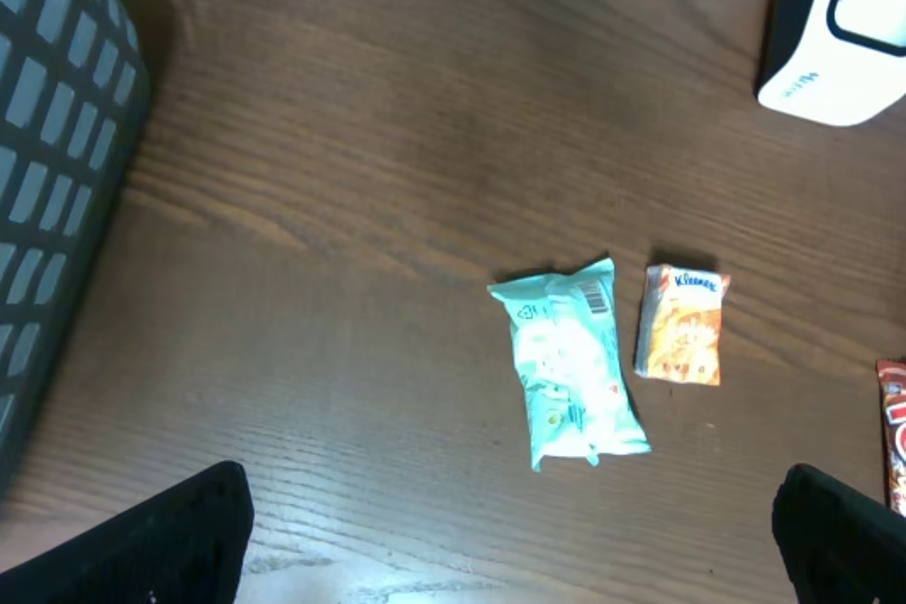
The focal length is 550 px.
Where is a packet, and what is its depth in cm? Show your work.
Location: (560, 306)
Edges: (550, 275), (594, 463)
Size in the image = √((594 - 550)² + (463 - 275)²) = 193 px
Real size ≈ 12.0 cm
Depth = focal length · real size / size in the image = 550 · 12.0 / 193 = 34.2 cm
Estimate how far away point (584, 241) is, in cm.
37.5
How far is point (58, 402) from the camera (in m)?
0.32
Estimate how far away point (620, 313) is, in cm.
37.7
